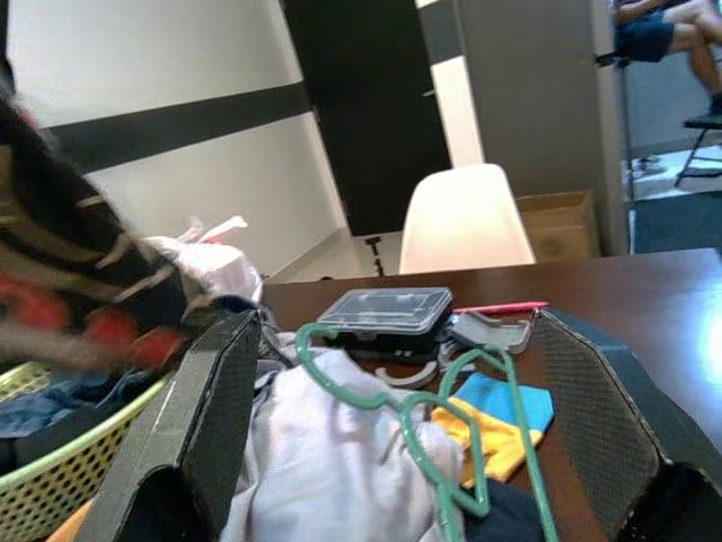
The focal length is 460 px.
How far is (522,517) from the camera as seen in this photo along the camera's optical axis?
247 millimetres

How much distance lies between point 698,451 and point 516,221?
1002 mm

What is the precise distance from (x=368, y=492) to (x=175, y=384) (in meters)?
0.180

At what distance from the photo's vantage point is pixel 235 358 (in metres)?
0.088

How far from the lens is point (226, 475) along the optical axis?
80 mm

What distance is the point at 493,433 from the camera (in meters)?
0.323

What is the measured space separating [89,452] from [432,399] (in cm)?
25.1

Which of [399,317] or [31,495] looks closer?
[31,495]

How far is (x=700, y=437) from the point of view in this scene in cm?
6.8

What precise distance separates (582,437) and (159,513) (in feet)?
0.248

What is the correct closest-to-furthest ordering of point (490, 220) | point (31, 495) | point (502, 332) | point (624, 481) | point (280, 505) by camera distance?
1. point (624, 481)
2. point (280, 505)
3. point (31, 495)
4. point (502, 332)
5. point (490, 220)

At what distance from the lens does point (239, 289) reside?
734 mm

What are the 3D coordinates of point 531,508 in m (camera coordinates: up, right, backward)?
(-0.135, 0.094, -0.252)

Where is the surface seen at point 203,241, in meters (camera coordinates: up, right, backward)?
(0.040, -0.277, -0.806)

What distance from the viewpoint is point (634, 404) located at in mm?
74

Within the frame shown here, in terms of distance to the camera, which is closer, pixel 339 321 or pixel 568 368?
pixel 568 368

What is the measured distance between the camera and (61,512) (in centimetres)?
32.9

